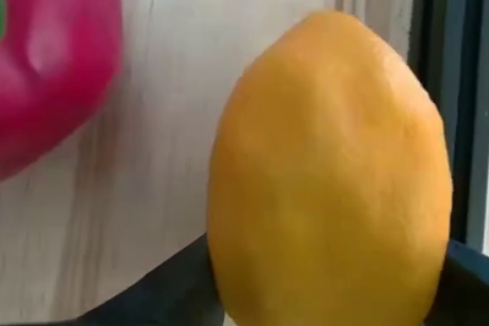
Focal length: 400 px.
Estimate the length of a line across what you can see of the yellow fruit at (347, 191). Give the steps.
Actual size ≈ 4.8 cm
Edge pixels: (210, 181), (449, 200)
Size in pixels = √((449 - 210)² + (200 - 181)²) = 240 px
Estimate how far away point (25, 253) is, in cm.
10.2
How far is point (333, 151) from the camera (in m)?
0.071
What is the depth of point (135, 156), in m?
0.111
